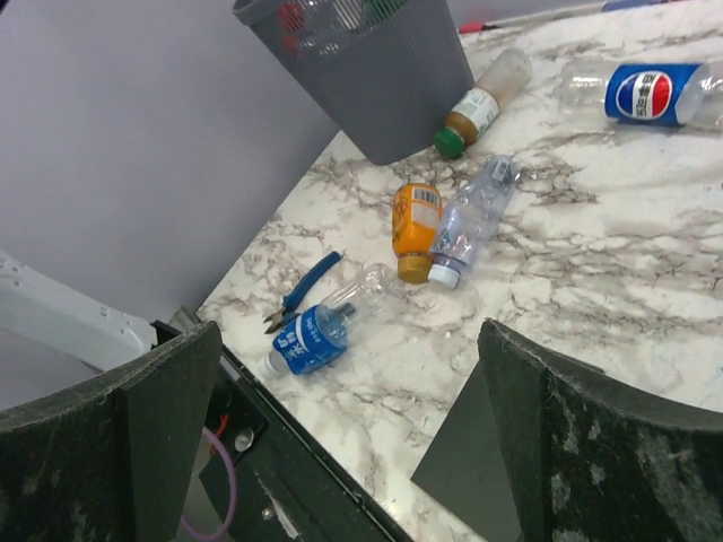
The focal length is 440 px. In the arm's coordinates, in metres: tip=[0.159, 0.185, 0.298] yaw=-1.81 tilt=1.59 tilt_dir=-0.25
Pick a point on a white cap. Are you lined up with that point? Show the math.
White cap: pixel (445, 276)
Going straight down, the gripper lands at: (564, 513)
Gap right in the image ≈ -0.050 m
Gap up in the image ≈ 0.237 m
Image right, in the arm's axes = (cos(yaw), sin(yaw)) = (cos(-1.81), sin(-1.81)) = (-0.237, -0.972)
Image up, in the arm's axes = (-sin(yaw), cos(yaw)) = (0.972, -0.237)
Move = gap right × image right + gap up × image up = -0.050 × (-0.237, -0.972) + 0.237 × (0.972, -0.237) = (0.242, -0.008) m
New position = tip + move = (0.159, 0.185) + (0.242, -0.008) = (0.401, 0.177) m
Distance to move = √(0.242² + (-0.008)²) = 0.242 m
Lined up (within 0.02 m)? 0.242 ≥ 0.02, so no
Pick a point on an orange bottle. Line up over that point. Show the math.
Orange bottle: pixel (418, 202)
Going straight down, the gripper lands at: (564, 513)
Gap right in the image ≈ -0.055 m
Gap up in the image ≈ 0.332 m
Image right, in the arm's axes = (cos(yaw), sin(yaw)) = (cos(-1.81), sin(-1.81)) = (-0.237, -0.972)
Image up, in the arm's axes = (-sin(yaw), cos(yaw)) = (0.972, -0.237)
Move = gap right × image right + gap up × image up = -0.055 × (-0.237, -0.972) + 0.332 × (0.972, -0.237) = (0.336, -0.025) m
New position = tip + move = (0.159, 0.185) + (0.336, -0.025) = (0.495, 0.160) m
Distance to move = √(0.336² + (-0.025)²) = 0.337 m
Lined up before the move (within 0.02 m)? 0.337 ≥ 0.02, so no
